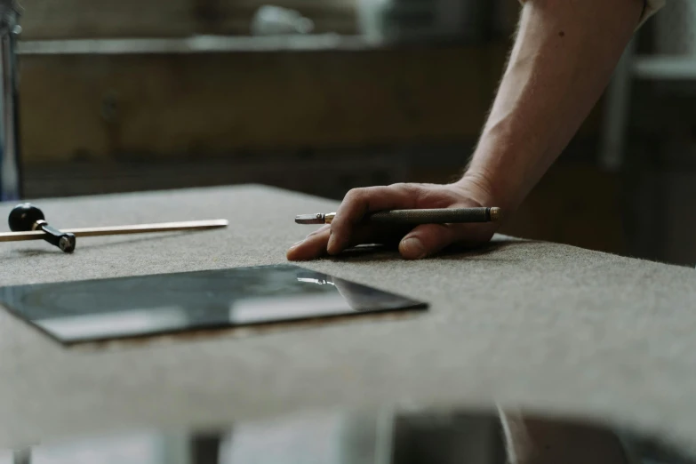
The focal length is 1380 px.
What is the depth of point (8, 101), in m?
1.547
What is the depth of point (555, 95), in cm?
128.3
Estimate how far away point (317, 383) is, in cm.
82.7
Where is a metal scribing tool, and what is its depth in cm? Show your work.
Location: (412, 216)
Opposite edges: (295, 220), (500, 214)
Apparent span = sqrt((500 - 295)**2 + (220 - 214)**2) = 205 px
True span ~ 17.0 cm
Distance from the camera = focal length * true span / apparent span = 1380 * 17.0 / 205 = 114.4 cm
